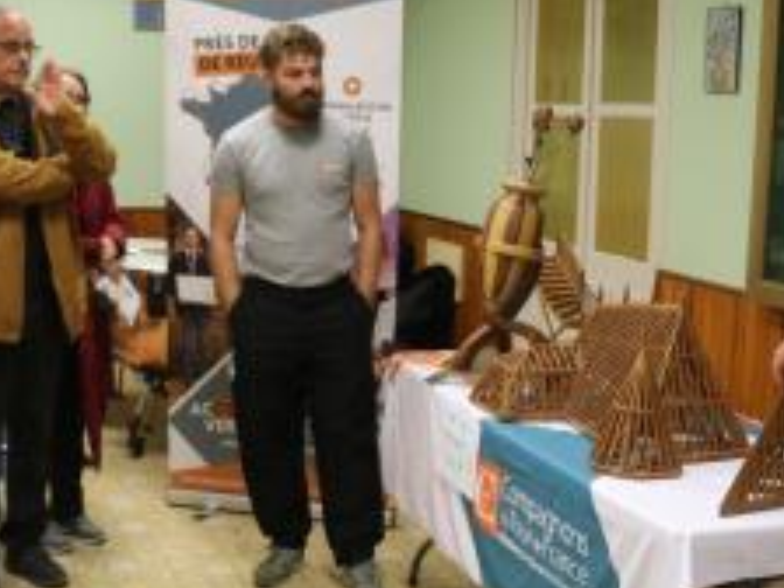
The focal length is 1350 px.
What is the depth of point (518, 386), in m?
2.867
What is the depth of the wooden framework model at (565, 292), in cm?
292.2
